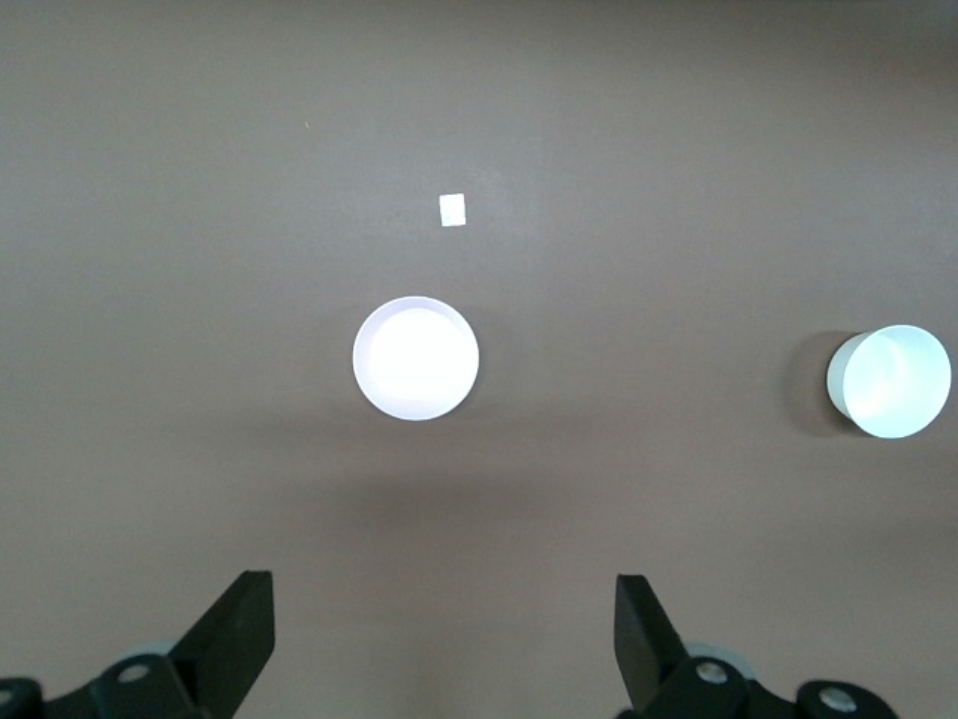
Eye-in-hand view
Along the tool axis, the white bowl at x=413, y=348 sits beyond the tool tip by 43.5 centimeters.
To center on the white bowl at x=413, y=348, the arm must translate left.
